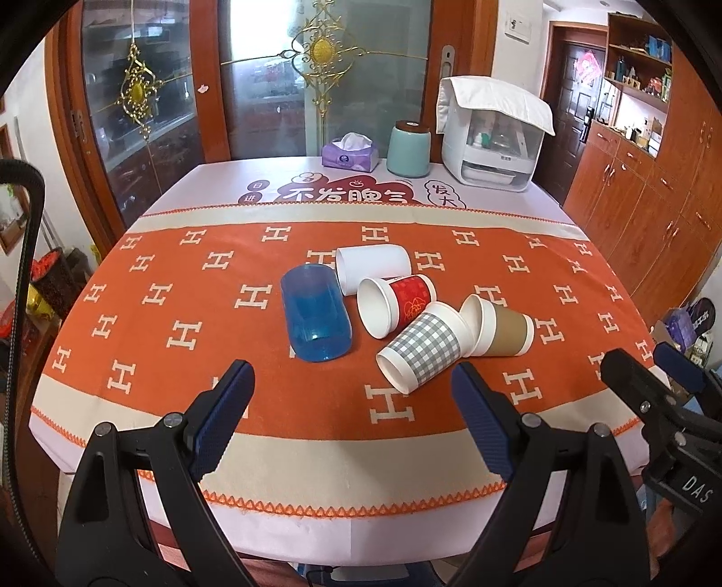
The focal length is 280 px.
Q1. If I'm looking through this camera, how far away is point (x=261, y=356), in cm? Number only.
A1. 31

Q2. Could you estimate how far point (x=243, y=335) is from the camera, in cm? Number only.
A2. 33

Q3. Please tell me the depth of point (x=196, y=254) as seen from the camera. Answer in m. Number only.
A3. 0.44

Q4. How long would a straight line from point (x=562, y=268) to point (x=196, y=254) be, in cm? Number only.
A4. 71

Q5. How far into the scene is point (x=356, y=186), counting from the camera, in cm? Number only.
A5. 63

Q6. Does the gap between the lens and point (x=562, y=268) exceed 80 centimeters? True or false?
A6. false

